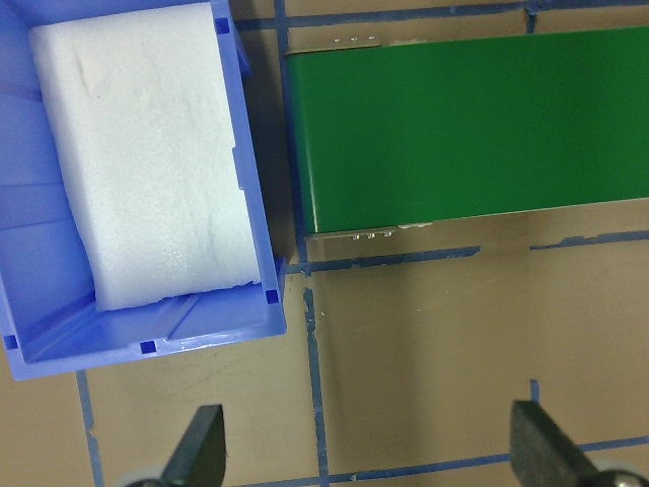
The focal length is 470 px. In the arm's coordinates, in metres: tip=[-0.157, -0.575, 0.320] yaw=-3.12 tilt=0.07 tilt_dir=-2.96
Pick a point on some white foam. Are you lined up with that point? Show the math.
White foam: pixel (134, 85)
Where the gripper would land: (319, 269)
Gap right in the picture ≈ -0.163 m
Gap up in the picture ≈ 0.176 m
Picture right, in the arm's axes = (cos(yaw), sin(yaw)) = (cos(-3.12), sin(-3.12)) = (-1.000, -0.022)
Picture up, in the arm's axes = (-sin(yaw), cos(yaw)) = (0.022, -1.000)
Move = gap right × picture right + gap up × picture up = -0.163 × (-1.000, -0.022) + 0.176 × (0.022, -1.000) = (0.167, -0.172) m
New position = tip + move = (-0.157, -0.575) + (0.167, -0.172) = (0.010, -0.747) m
Length of the move = √(0.167² + (-0.172)²) = 0.240 m
Lined up (within 0.02 m)? 0.240 ≥ 0.02, so no
